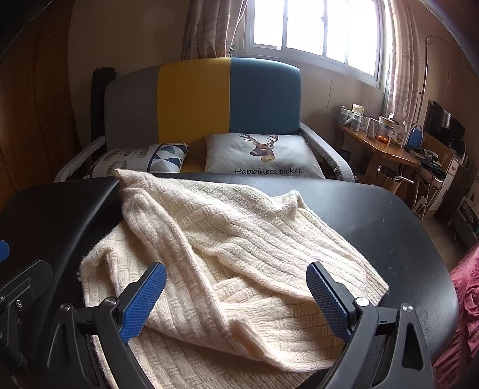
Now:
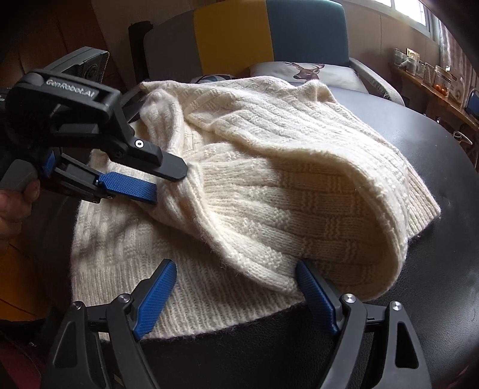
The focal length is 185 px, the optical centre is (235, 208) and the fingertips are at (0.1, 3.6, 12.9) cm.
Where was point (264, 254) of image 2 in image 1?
[297, 357]
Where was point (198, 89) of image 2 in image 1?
[188, 202]
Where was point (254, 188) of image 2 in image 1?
[278, 321]
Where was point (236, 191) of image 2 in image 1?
[268, 326]
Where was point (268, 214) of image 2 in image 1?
[292, 336]
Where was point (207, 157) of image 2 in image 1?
[228, 295]
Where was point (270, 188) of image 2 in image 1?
[288, 319]
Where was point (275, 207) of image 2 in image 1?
[293, 330]
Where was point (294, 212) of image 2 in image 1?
[304, 330]
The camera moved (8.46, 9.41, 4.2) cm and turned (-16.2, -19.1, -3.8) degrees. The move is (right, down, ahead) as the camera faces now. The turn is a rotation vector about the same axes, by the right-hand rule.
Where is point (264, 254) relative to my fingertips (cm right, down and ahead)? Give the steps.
Same point in image 1: (297, 357)
Lens distortion: too large to triangulate
Estimated depth: about 11.4 cm
Right of the camera = (x - centre x) * depth / focal length = (264 - 235) * 11.4 / 185 = 1.8 cm
Down from the camera = (y - centre y) * depth / focal length = (254 - 208) * 11.4 / 185 = 2.8 cm
Offset = (right, down, depth) - fingertips = (1.8, 2.8, 11.4) - (0.1, 3.6, 12.9) = (1.7, -0.8, -1.5) cm
Is that point where the fingertips would close? maybe
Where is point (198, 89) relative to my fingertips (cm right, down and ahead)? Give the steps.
Same point in image 1: (188, 202)
Lens distortion: too large to triangulate
Estimated depth: about 24.1 cm
Right of the camera: about -5.8 cm
Down from the camera: about -18.8 cm
Offset = (right, down, depth) - fingertips = (-5.8, -18.8, 24.1) - (0.1, 3.6, 12.9) = (-5.9, -22.4, 11.2) cm
Is that point where the fingertips would close? no
